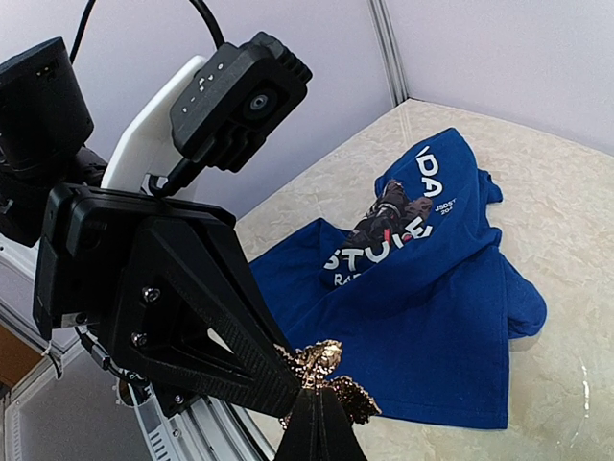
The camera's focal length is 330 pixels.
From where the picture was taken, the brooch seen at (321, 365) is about 9.6 cm away.
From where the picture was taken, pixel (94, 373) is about 45.0 cm away.
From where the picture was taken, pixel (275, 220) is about 58.4 cm away.
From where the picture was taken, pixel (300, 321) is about 38.6 cm away.
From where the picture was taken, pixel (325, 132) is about 72.5 cm away.
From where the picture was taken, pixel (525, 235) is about 38.3 cm away.
